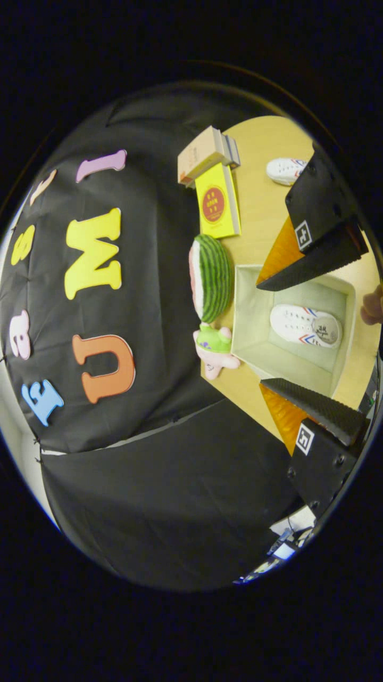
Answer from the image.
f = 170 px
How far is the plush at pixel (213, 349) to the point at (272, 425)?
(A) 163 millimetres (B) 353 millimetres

(B)

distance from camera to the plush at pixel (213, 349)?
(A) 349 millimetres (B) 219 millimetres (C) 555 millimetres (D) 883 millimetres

(C)

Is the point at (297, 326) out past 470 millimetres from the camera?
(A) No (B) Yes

(A)

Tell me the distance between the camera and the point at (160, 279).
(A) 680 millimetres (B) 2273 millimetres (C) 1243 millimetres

(A)

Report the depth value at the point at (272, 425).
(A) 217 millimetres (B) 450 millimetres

(B)

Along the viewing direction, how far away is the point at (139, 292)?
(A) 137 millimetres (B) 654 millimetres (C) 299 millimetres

(B)

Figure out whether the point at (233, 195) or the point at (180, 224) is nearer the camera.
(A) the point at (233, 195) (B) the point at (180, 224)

(A)

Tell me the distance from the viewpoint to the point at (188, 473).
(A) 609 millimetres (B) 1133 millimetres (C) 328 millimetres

(A)

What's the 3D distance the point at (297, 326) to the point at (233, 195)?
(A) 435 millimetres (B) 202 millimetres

(A)

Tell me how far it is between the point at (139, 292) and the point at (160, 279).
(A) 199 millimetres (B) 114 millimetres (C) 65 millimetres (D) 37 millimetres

(B)

